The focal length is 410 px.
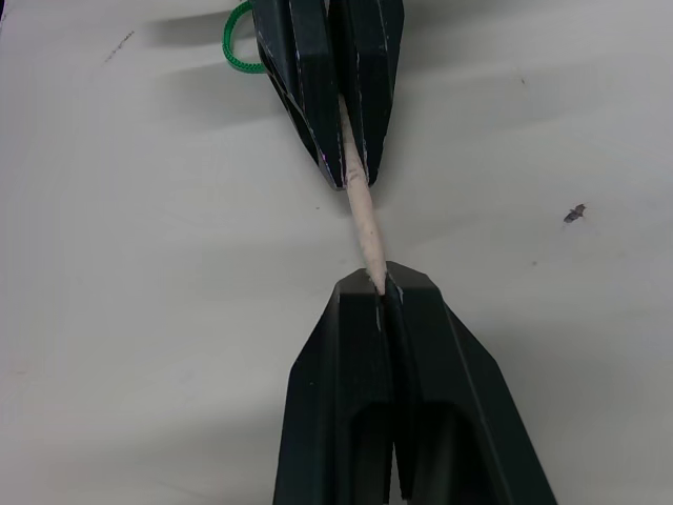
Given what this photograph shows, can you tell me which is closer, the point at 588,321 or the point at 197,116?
the point at 588,321

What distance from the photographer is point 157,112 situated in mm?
128

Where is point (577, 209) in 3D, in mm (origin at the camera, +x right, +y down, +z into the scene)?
(64, -11, 109)

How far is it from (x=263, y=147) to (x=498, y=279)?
7.4 centimetres

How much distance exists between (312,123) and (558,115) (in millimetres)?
78

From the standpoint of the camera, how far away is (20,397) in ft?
0.316

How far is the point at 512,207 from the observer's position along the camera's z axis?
0.109 meters

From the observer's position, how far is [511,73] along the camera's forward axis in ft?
0.420

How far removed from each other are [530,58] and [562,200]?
0.171 feet

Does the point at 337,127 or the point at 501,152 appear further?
the point at 501,152

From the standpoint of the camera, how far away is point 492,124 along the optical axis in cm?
12.0

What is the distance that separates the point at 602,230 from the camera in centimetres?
10.6

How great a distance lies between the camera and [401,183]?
0.369 feet

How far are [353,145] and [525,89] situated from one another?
0.064 metres

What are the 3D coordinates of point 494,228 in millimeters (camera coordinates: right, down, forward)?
(41, -5, 107)

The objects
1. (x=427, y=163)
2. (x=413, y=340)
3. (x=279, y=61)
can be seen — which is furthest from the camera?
(x=427, y=163)

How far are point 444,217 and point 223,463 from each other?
0.258 ft

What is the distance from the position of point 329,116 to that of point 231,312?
0.052 m

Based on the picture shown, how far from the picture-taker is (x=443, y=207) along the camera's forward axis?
0.358 feet

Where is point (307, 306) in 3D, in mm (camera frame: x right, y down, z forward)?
(-7, 14, 100)

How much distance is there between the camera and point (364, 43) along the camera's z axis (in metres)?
0.092

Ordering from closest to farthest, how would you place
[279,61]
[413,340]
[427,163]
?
[413,340], [279,61], [427,163]

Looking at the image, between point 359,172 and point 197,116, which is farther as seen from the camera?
point 197,116
